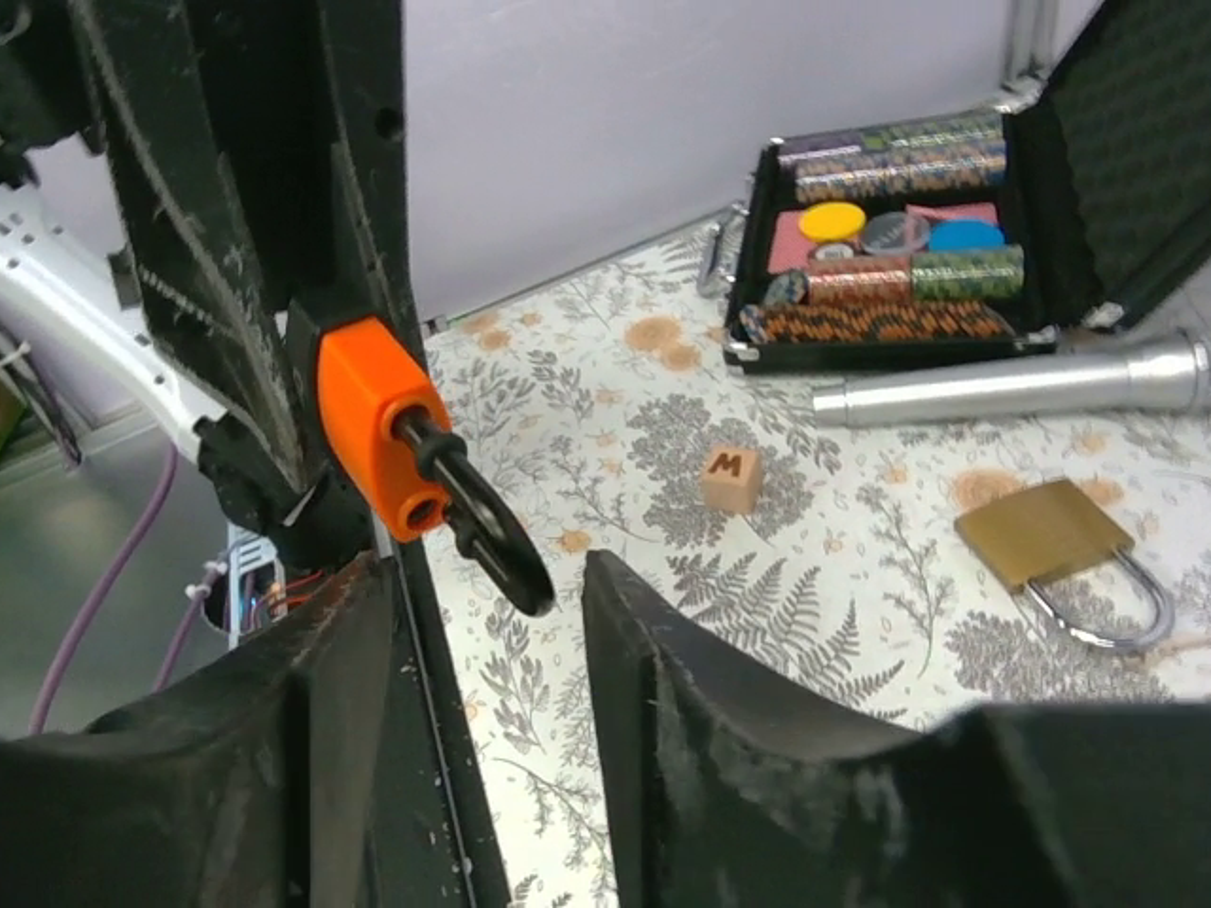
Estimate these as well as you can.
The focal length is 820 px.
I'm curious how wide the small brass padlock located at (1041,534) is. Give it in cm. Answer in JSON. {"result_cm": 5.9}
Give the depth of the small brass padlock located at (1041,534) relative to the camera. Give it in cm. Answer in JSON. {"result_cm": 43.3}
